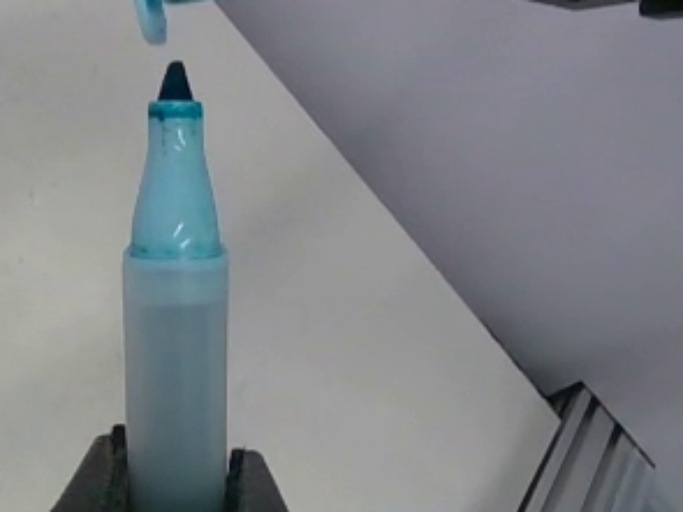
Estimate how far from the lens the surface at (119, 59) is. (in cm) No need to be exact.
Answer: about 57 centimeters
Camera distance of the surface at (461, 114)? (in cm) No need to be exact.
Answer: about 67 centimeters
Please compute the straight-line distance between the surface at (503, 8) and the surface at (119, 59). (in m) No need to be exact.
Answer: about 0.25 meters
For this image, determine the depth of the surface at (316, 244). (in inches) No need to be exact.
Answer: about 24 inches
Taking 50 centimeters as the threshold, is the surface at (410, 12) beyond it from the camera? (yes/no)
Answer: yes
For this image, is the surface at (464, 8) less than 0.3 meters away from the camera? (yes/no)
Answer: no
